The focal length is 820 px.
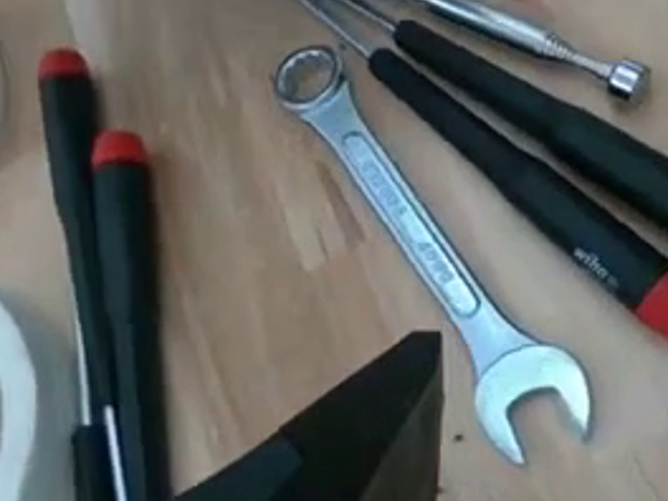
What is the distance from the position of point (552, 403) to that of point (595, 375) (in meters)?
0.011

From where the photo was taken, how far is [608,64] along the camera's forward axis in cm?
19.4

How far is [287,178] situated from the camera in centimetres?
22.8

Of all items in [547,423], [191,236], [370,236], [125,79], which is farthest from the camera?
[125,79]

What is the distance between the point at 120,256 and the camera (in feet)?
0.745

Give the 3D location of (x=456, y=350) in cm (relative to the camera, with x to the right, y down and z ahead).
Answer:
(2.9, 2.4, 19.3)

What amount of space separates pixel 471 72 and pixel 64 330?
0.131 metres

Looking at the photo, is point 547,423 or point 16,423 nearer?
point 547,423

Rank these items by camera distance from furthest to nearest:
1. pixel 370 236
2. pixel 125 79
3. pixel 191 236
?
pixel 125 79
pixel 191 236
pixel 370 236

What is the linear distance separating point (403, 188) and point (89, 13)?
0.134 metres

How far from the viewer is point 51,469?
0.216 metres

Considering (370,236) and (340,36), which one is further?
(340,36)

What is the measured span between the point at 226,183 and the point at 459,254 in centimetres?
7.3

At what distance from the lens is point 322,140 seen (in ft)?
0.745

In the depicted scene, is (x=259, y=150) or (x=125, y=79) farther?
(x=125, y=79)

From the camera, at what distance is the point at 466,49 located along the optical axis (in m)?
0.218

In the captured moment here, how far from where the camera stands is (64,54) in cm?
25.9

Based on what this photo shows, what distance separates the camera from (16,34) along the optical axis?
0.289 metres

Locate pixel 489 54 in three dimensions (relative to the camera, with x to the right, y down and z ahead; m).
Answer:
(0.042, -0.053, 0.215)

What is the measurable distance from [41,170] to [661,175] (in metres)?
0.184

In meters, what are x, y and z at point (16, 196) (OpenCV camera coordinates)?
(-0.093, -0.017, 0.265)

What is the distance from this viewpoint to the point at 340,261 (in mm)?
213
